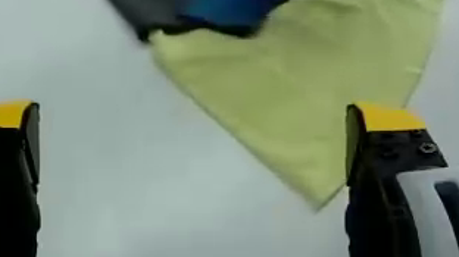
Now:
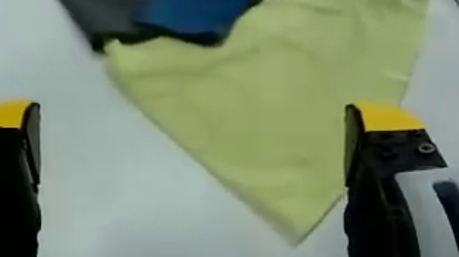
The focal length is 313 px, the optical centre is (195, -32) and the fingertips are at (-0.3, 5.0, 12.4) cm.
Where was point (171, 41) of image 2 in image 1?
[210, 33]
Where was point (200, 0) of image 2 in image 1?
out of view
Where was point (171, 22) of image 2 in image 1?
[210, 16]
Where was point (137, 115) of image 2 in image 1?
[181, 97]
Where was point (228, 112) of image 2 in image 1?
[261, 94]
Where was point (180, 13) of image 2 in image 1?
[217, 8]
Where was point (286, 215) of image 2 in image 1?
[309, 185]
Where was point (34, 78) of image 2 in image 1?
[80, 67]
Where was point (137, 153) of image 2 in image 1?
[177, 132]
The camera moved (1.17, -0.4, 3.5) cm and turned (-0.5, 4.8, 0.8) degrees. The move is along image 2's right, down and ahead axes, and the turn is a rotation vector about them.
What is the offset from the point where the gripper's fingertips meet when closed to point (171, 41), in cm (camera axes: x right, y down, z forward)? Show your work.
Match in image 1: (210, 33)
Lens distortion: small
Without the rotation = (210, 33) rotated by (0.5, -4.8, -0.8) degrees = (185, 30)
Disparity in x = 185 - 171 = 14 px
Pixels from centre = 185 - 195 = -10 px
Depth = (focal length * move right - pixels from centre * move ahead) / disparity = (313 * 1.17 - (-10) * 3.5) / 14 = (366.21 - (-35)) / 14 = 401.21 / 14 = 28.7 cm
Right of the camera ~ -2.2 cm
Down from the camera ~ 6.9 cm
From the fingertips = (right, down, depth) - fingertips = (-2.2, 6.9, 28.7) - (-0.3, 5.0, 12.4) = (-1.9, 1.9, 16.3) cm
Between the fingers? no
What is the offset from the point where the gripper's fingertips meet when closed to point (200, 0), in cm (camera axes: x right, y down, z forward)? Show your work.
Match in image 1: out of view, so can't triangulate
Depth by eye ~ 33.0 cm
Right of the camera = (x - centre x) * depth / focal length = (200 - 195) * 33.0 / 313 = 0.5 cm
Down from the camera = (y - centre y) * depth / focal length = (0 - (-32)) * 33.0 / 313 = 3.4 cm
From the fingertips = (right, down, depth) - fingertips = (0.5, 3.4, 33.0) - (-0.3, 5.0, 12.4) = (0.8, -1.6, 20.6) cm
Between the fingers? no
